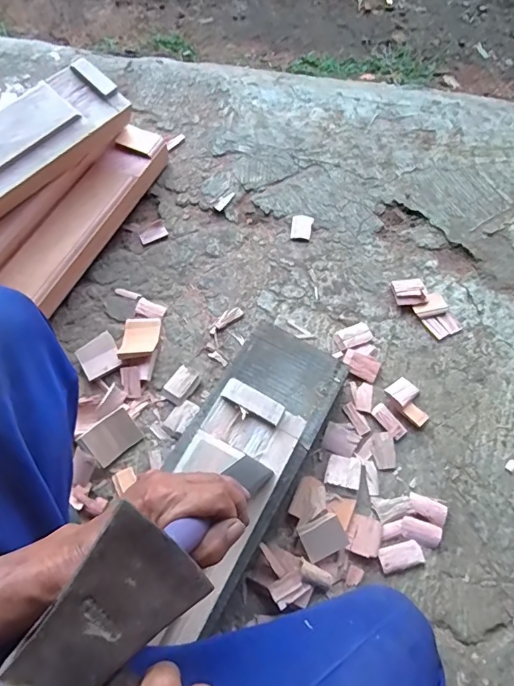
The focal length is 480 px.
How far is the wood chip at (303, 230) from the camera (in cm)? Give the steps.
Edges: (302, 215), (302, 241)
Real size ~ 4.7 cm
Size in the image = 241 - 215 = 26 px
Depth = focal length * real size / size in the image = 480 * 4.7 / 26 = 86.8 cm
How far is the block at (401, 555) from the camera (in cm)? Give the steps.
Edges: (379, 562), (422, 551)
Real size ~ 5.7 cm
Size in the image = sqrt((422 - 379)**2 + (562 - 551)**2) = 44 px
Depth = focal length * real size / size in the image = 480 * 5.7 / 44 = 62.2 cm
